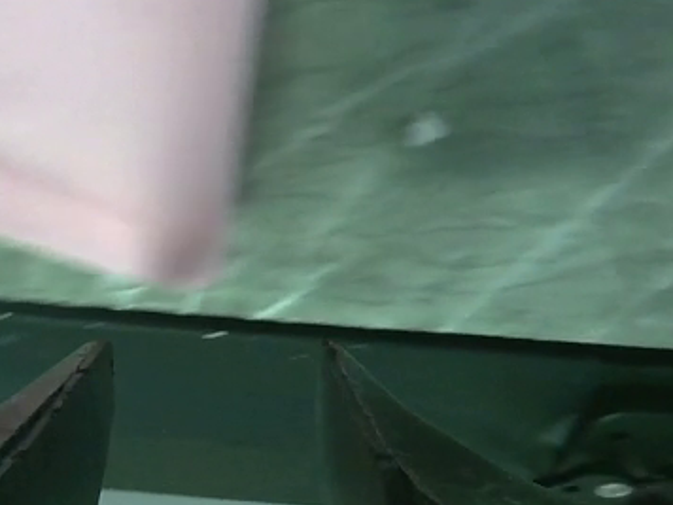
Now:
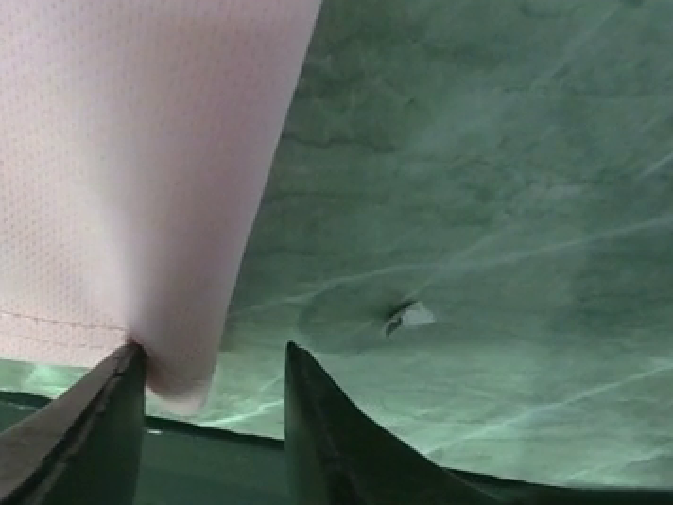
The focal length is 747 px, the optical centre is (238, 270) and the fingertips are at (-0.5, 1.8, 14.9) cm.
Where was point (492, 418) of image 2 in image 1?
[518, 255]
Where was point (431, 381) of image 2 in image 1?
[453, 213]
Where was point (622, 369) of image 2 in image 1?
[620, 163]
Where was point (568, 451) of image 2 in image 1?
[595, 287]
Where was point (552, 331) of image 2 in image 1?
[547, 126]
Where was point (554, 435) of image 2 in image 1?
[578, 268]
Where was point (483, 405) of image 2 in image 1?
[507, 238]
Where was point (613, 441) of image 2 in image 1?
[634, 265]
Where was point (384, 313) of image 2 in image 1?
[400, 131]
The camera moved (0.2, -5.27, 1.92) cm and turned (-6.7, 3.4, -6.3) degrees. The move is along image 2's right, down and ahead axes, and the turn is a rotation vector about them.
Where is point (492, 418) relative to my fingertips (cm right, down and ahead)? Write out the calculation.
In image 1: (518, 255)
Lens distortion: small
Corrected for the turn = (518, 255) rotated by (6.7, -3.4, 6.3) degrees = (475, 197)
Parallax in y = 197 - 418 = -221 px
Pixels from centre = 197 - 270 = -73 px
Depth = (focal length × move down - pixels from centre × move ahead) / parallax = (747 × (-5.27) - (-73) × 1.92) / (-221) = (-3936.69 - (-140.16)) / (-221) = -3796.53 / (-221) = 17.2 cm
Right of the camera = (x - centre x) × depth / focal length = (492 - 238) × 17.2 / 747 = 5.8 cm
Down from the camera = (y - centre y) × depth / focal length = (418 - 270) × 17.2 / 747 = 3.4 cm
From the fingertips = (right, down, depth) - fingertips = (5.8, 3.4, 17.2) - (-0.5, 1.8, 14.9) = (6.3, 1.6, 2.3) cm
Between the fingers? no
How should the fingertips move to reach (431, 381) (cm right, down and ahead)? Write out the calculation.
In image 1: (453, 213)
Lens distortion: small
Corrected for the turn = (453, 213) rotated by (6.7, -3.4, 6.3) degrees = (418, 147)
Parallax in y = 147 - 381 = -234 px
Pixels from centre = 147 - 270 = -123 px
Depth = (focal length × move down - pixels from centre × move ahead) / parallax = (747 × (-5.27) - (-123) × 1.92) / (-234) = (-3936.69 - (-236.16)) / (-234) = -3700.53 / (-234) = 15.8 cm
Right of the camera = (x - centre x) × depth / focal length = (431 - 238) × 15.8 / 747 = 4.1 cm
Down from the camera = (y - centre y) × depth / focal length = (381 - 270) × 15.8 / 747 = 2.3 cm
From the fingertips = (right, down, depth) - fingertips = (4.1, 2.3, 15.8) - (-0.5, 1.8, 14.9) = (4.6, 0.5, 0.9) cm
Between the fingers? maybe
